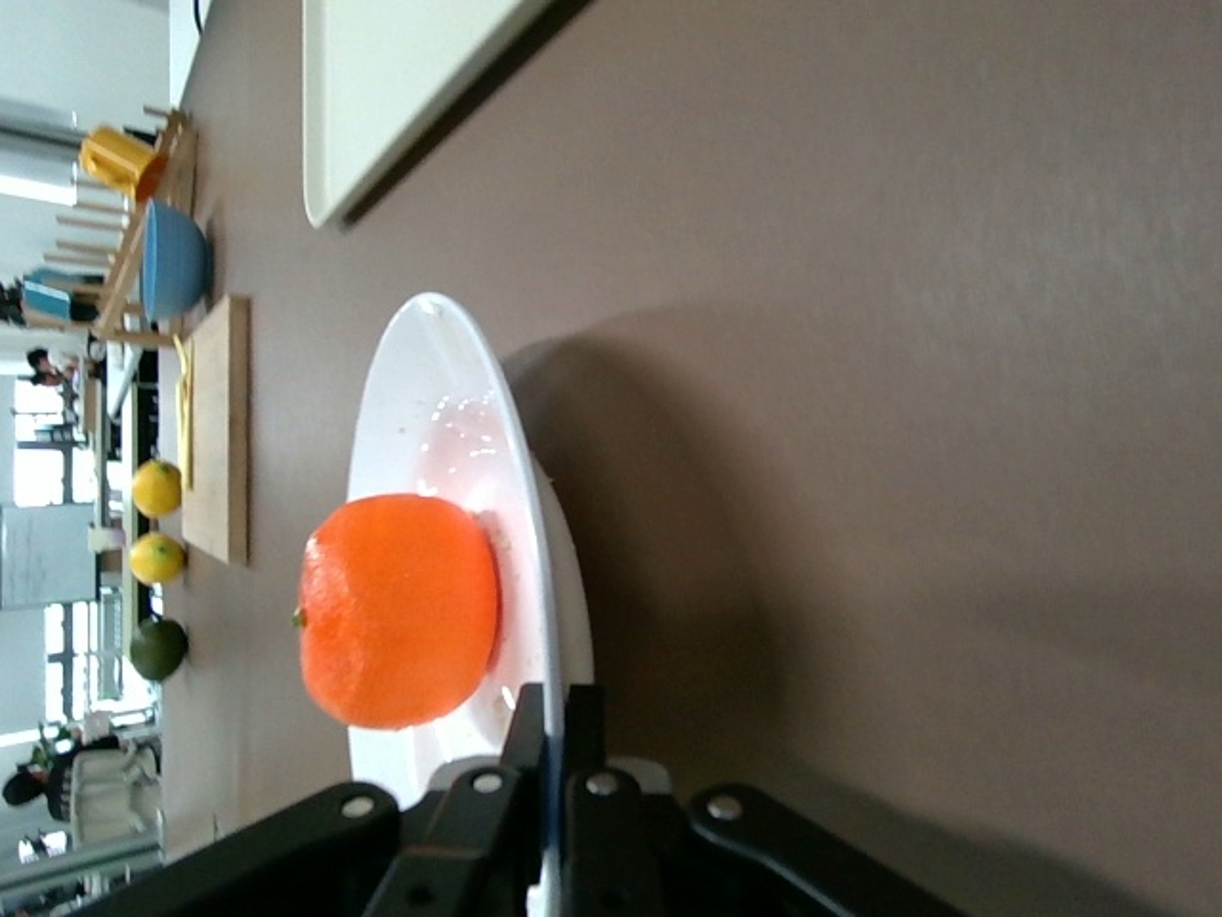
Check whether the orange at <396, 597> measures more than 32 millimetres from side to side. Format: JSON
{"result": true}
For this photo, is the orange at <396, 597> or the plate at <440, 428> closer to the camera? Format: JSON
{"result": "orange"}
